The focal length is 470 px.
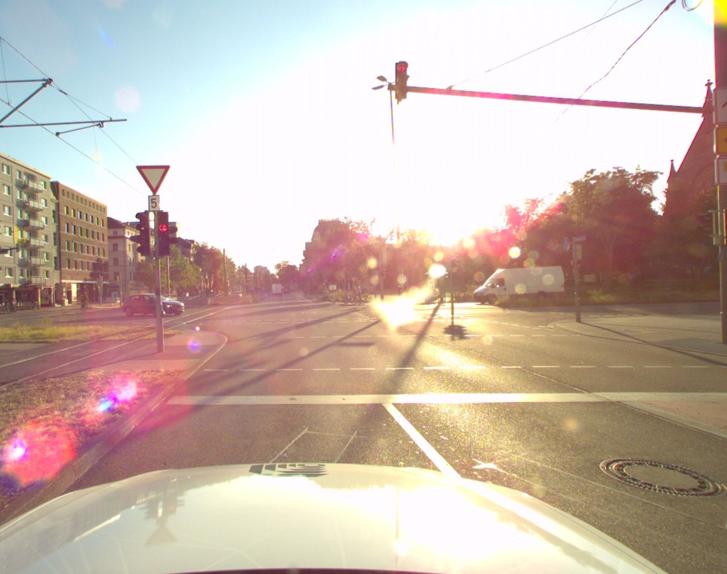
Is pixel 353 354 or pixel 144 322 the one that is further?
pixel 144 322

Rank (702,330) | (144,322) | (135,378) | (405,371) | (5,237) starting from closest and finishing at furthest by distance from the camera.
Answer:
(135,378)
(405,371)
(702,330)
(144,322)
(5,237)

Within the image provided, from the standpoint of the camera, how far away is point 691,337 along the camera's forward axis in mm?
14322

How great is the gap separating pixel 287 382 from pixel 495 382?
10.8ft

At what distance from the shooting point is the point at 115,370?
27.0ft

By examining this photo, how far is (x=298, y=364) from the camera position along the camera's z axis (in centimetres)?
928

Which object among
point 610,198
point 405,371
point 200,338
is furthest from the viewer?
point 610,198

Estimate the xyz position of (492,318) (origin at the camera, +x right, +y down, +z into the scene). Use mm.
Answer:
(5667, 1443, 22959)

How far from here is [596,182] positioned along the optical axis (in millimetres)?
50343

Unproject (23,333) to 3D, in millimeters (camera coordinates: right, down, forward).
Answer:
(-12250, 1668, 14839)

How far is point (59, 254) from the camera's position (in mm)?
69671

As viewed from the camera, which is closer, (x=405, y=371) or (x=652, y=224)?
(x=405, y=371)

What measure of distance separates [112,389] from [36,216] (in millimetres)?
73914

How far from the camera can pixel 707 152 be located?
12.7 m

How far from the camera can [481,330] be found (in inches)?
679

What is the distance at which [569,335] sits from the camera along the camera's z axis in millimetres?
15989

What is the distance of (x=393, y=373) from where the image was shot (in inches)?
333

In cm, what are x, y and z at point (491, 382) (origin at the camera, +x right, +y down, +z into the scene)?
(193, 150, 787)

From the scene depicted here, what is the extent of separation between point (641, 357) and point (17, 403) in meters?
11.8

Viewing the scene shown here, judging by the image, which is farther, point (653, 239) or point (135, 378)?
point (653, 239)

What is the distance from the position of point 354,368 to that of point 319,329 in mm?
8453

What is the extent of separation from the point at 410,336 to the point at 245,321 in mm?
9883

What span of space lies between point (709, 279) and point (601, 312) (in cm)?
4387
